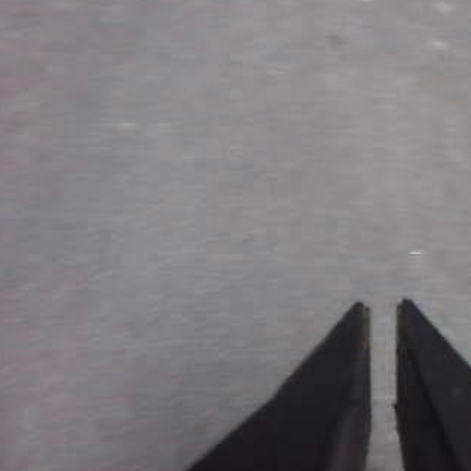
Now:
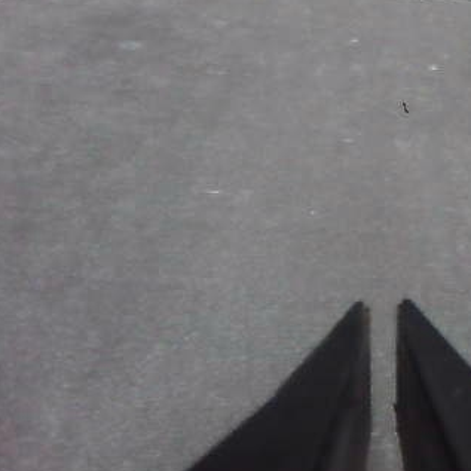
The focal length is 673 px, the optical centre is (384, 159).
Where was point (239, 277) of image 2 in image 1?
[153, 216]
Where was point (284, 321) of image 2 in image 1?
[202, 262]
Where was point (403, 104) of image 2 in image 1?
[332, 36]
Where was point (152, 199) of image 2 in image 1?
[55, 133]
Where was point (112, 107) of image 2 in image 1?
[10, 32]
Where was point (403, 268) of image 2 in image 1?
[329, 206]
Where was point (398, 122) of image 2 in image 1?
[327, 55]
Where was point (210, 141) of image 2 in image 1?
[122, 71]
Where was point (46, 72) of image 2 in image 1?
out of view
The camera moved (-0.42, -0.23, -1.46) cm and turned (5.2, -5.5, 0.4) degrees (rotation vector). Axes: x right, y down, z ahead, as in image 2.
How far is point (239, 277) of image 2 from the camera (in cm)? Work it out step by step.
Same point in image 1: (153, 216)
Lens distortion: small
With the camera's turn undone = (153, 216) rotated by (-5.2, 5.5, -0.4) degrees = (222, 277)
Shift in x = 222 - 239 = -17 px
Pixels from centre = 222 - 384 = -162 px
Depth = (focal length * move right - pixels from centre * move ahead) / shift = (673 * (-0.42) - (-162) * (-1.46)) / (-17) = (-282.66 - 236.52) / (-17) = -519.18 / (-17) = 30.5 cm
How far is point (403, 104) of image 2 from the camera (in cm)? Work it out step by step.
Same point in image 1: (332, 36)
Lens distortion: small
With the camera's turn undone = (332, 36) rotated by (-5.2, 5.5, -0.4) degrees = (396, 99)
Shift in x = 396 - 403 = -7 px, too small to triangulate
Depth by eye ~ 48.6 cm
